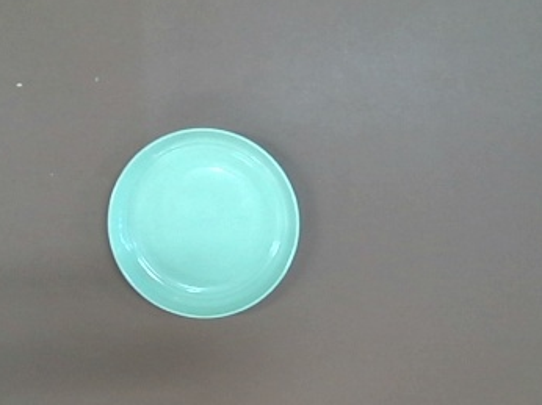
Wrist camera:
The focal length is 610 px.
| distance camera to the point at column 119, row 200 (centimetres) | 62.9 |
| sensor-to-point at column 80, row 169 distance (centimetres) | 64.4 |
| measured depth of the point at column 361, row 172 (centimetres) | 65.3 |
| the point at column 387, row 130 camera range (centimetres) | 65.0 |
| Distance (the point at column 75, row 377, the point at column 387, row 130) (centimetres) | 43.8 |
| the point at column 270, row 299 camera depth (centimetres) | 66.0 |
